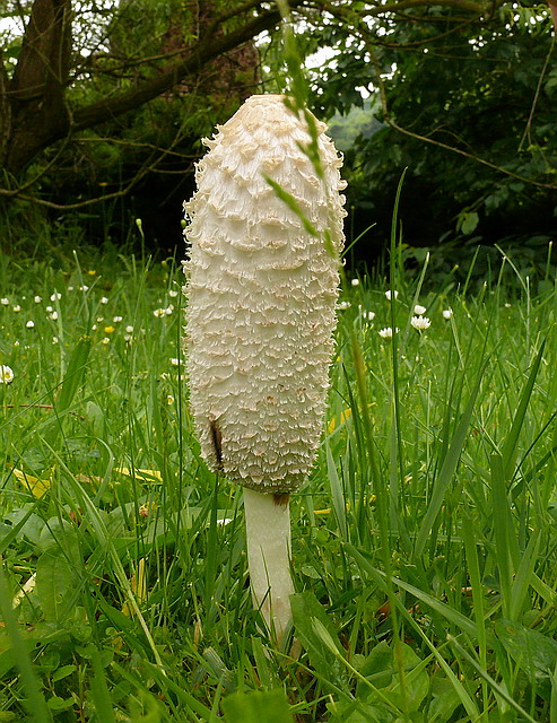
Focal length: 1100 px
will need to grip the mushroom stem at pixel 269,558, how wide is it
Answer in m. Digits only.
0.017

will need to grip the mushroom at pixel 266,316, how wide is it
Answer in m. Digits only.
0.051

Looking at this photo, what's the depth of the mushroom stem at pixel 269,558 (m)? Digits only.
0.431

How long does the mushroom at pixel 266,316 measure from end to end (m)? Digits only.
0.193

